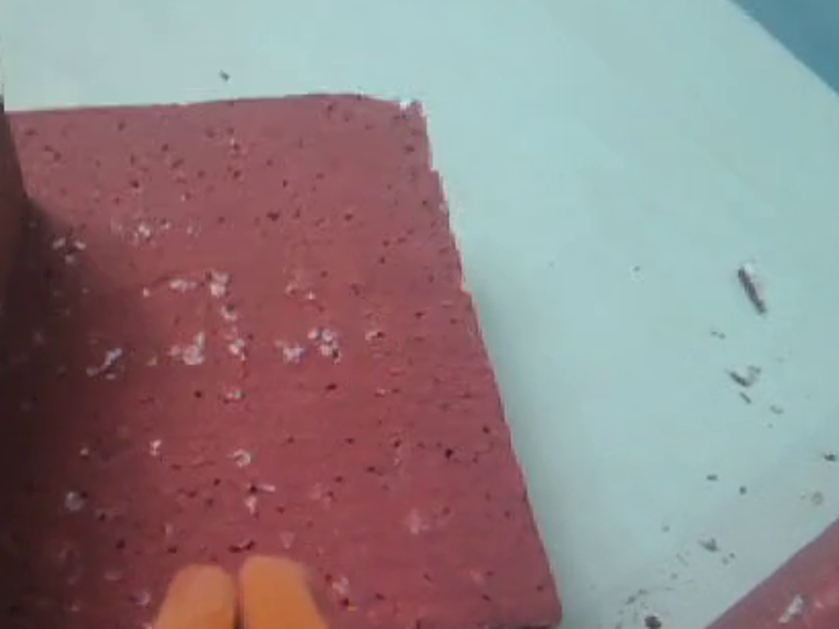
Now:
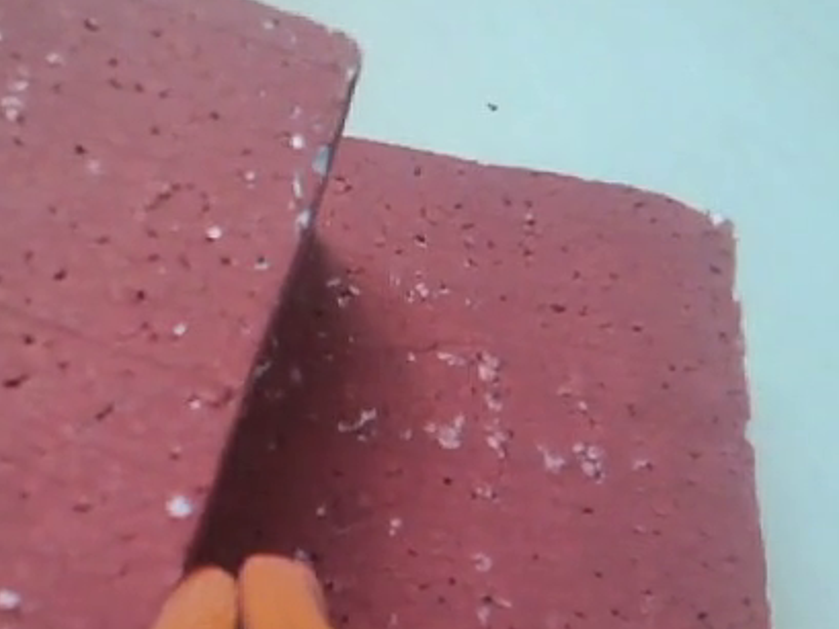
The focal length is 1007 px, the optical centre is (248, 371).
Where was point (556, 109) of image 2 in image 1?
[278, 57]
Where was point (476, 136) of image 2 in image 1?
[202, 97]
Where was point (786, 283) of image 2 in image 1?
[521, 179]
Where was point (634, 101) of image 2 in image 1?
[353, 35]
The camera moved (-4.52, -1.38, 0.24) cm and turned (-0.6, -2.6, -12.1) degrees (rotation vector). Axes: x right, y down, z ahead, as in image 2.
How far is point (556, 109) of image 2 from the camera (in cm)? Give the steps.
Match in image 1: (278, 57)
Lens distortion: small
Without the rotation = (278, 57) rotated by (0.6, 2.6, 12.1) degrees = (390, 62)
Shift in x = 390 - 556 = -166 px
Pixels from centre = 390 - 248 = 142 px
Depth = (focal length · move right - pixels from centre · move ahead) / shift = (1007 · (-4.52) - 142 · 0.24) / (-166) = (-4551.64 - 34.08) / (-166) = -4585.72 / (-166) = 27.6 cm
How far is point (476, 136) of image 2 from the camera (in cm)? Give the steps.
Match in image 1: (202, 97)
Lens distortion: small
Without the rotation = (202, 97) rotated by (0.6, 2.6, 12.1) degrees = (307, 87)
Shift in x = 307 - 476 = -169 px
Pixels from centre = 307 - 248 = 59 px
Depth = (focal length · move right - pixels from centre · move ahead) / shift = (1007 · (-4.52) - 59 · 0.24) / (-169) = (-4551.64 - 14.16) / (-169) = -4565.8 / (-169) = 27.0 cm
